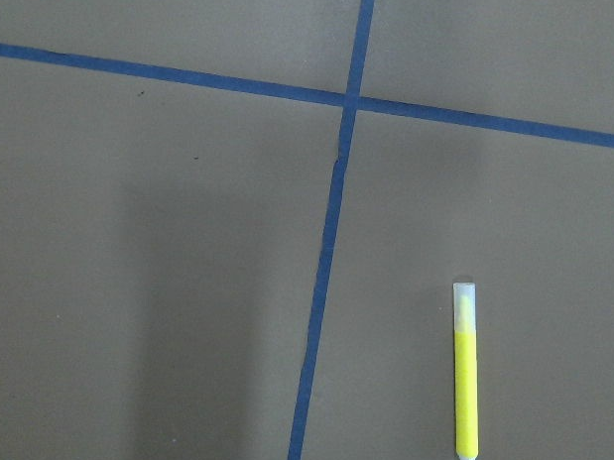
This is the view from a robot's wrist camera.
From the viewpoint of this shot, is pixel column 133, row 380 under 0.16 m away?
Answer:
nope
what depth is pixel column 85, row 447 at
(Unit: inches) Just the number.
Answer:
14.1
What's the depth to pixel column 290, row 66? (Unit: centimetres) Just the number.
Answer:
34.7
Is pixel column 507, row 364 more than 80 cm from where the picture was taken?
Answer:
nope
